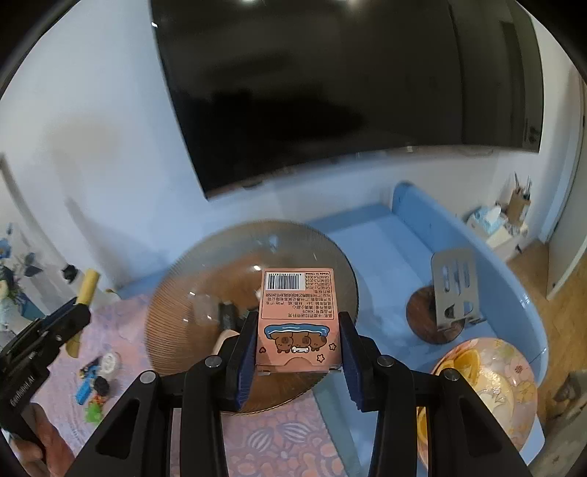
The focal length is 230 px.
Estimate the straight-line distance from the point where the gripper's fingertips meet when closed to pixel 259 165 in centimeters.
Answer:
19.6

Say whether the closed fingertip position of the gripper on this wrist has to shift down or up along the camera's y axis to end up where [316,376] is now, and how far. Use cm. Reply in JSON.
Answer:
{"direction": "down", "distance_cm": 6.6}

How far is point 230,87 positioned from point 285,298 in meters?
0.221

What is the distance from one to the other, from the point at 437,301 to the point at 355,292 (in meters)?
0.097

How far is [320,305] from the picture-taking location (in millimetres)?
115

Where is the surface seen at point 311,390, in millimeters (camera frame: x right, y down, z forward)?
(18, 146, 225)

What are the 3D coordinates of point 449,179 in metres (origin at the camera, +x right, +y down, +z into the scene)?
(0.414, -0.216, 0.477)

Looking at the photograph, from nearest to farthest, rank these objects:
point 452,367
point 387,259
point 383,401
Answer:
point 383,401 < point 452,367 < point 387,259

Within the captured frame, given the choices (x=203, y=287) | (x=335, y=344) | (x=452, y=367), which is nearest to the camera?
(x=335, y=344)

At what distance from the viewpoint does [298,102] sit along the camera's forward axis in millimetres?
208

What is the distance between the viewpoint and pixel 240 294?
0.340 meters

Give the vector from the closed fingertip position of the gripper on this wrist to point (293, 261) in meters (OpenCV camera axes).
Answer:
(-0.005, -0.035, 0.196)

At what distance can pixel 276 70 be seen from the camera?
0.178 m

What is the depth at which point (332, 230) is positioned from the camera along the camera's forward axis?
0.428 meters

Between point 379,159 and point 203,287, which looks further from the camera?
point 379,159

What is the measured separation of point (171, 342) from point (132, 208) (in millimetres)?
250

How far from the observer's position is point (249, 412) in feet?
0.545

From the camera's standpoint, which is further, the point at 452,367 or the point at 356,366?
the point at 452,367

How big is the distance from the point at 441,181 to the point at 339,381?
1.754ft

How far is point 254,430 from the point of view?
20.0 cm

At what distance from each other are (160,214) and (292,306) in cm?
35.7

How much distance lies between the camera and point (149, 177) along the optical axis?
11.81 inches

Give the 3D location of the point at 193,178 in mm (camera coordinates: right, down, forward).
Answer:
(-170, -135, 330)

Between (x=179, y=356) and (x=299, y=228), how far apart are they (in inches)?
9.46

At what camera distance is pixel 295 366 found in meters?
0.096

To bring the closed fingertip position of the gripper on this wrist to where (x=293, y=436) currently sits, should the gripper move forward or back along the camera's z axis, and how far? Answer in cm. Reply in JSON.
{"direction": "forward", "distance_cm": 6.2}

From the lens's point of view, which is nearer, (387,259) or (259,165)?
(259,165)
